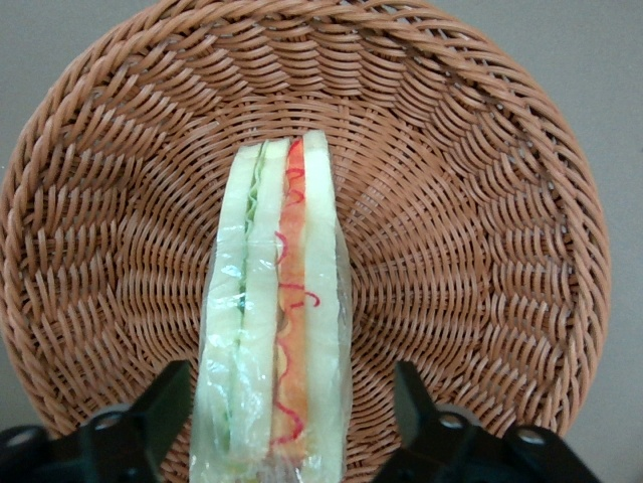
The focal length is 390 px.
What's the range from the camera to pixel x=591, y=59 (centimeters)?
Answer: ~20.7 cm
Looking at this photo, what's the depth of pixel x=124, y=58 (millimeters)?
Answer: ~163 mm
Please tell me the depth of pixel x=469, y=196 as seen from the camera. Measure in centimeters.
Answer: ~21.1 cm
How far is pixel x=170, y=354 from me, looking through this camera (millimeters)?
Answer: ~240 mm
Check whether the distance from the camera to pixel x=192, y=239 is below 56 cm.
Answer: yes
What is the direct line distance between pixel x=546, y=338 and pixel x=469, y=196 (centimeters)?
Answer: ~8.1 cm
